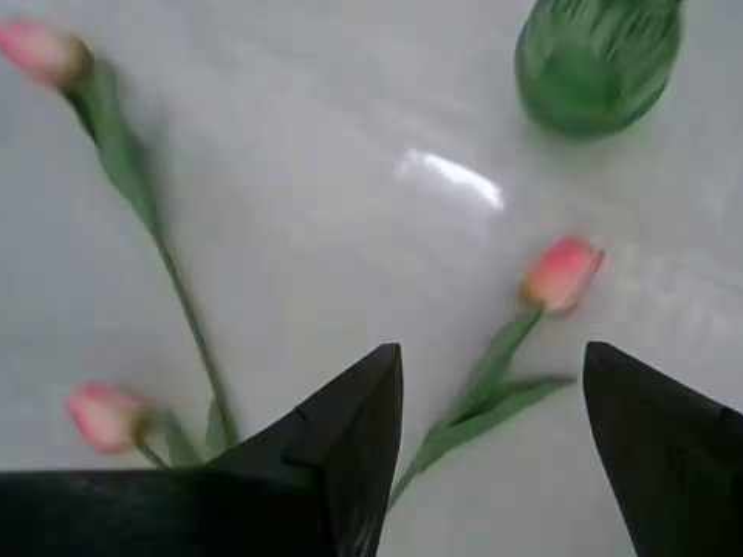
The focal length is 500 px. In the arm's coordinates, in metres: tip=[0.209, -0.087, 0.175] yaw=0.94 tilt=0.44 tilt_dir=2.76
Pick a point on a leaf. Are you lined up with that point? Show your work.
Leaf: at (491, 365)
Spot straight below the gripper: (500, 334)
Gap right in the image ≈ -0.005 m
Gap up in the image ≈ -0.016 m
Image right, in the arm's axes = (cos(yaw), sin(yaw)) = (cos(0.94), sin(0.94)) = (0.590, 0.808)
Image up, in the arm's axes = (-sin(yaw), cos(yaw)) = (-0.808, 0.590)
Move = gap right · image right + gap up · image up = -0.005 · (0.590, 0.808) + (-0.016) · (-0.808, 0.590) = (0.010, -0.013) m
Goal = tip + move = (0.209, -0.087) + (0.010, -0.013) = (0.219, -0.100) m
Distance to move = √(0.010² + (-0.013)²) = 0.016 m
Lined up (within 0.02 m)? 0.016 < 0.02, so yes
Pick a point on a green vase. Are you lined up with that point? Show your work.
Green vase: at (598, 45)
Spot straight below the gripper: (500, 334)
Gap right in the image ≈ 0.040 m
Gap up in the image ≈ 0.118 m
Image right, in the arm's axes = (cos(yaw), sin(yaw)) = (cos(0.94), sin(0.94)) = (0.590, 0.808)
Image up, in the arm's axes = (-sin(yaw), cos(yaw)) = (-0.808, 0.590)
Move = gap right · image right + gap up · image up = 0.040 · (0.590, 0.808) + 0.118 · (-0.808, 0.590) = (-0.072, 0.102) m
Goal = tip + move = (0.209, -0.087) + (-0.072, 0.102) = (0.137, 0.015) m
Distance to move = √((-0.072)² + 0.102²) = 0.125 m
Lined up (within 0.02 m)? 0.125 ≥ 0.02, so no
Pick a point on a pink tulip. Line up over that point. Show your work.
Pink tulip: at (556, 280)
Spot straight below the gripper: (500, 334)
Gap right in the image ≈ 0.028 m
Gap up in the image ≈ 0.029 m
Image right, in the arm's axes = (cos(yaw), sin(yaw)) = (cos(0.94), sin(0.94)) = (0.590, 0.808)
Image up, in the arm's axes = (-sin(yaw), cos(yaw)) = (-0.808, 0.590)
Move = gap right · image right + gap up · image up = 0.028 · (0.590, 0.808) + 0.029 · (-0.808, 0.590) = (-0.007, 0.040) m
Goal = tip + move = (0.209, -0.087) + (-0.007, 0.040) = (0.202, -0.047) m
Distance to move = √((-0.007)² + 0.040²) = 0.041 m
Lined up before moving (within 0.02 m)? 0.041 ≥ 0.02, so no
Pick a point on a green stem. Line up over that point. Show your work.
Green stem: at (164, 249)
Spot straight below the gripper: (500, 334)
Gap right in the image ≈ -0.209 m
Gap up in the image ≈ 0.052 m
Image right, in the arm's axes = (cos(yaw), sin(yaw)) = (cos(0.94), sin(0.94)) = (0.590, 0.808)
Image up, in the arm's axes = (-sin(yaw), cos(yaw)) = (-0.808, 0.590)
Move = gap right · image right + gap up · image up = -0.209 · (0.590, 0.808) + 0.052 · (-0.808, 0.590) = (-0.165, -0.138) m
Goal = tip + move = (0.209, -0.087) + (-0.165, -0.138) = (0.044, -0.225) m
Distance to move = √((-0.165)² + (-0.138)²) = 0.215 m
Lined up before moving (within 0.02 m)? 0.215 ≥ 0.02, so no
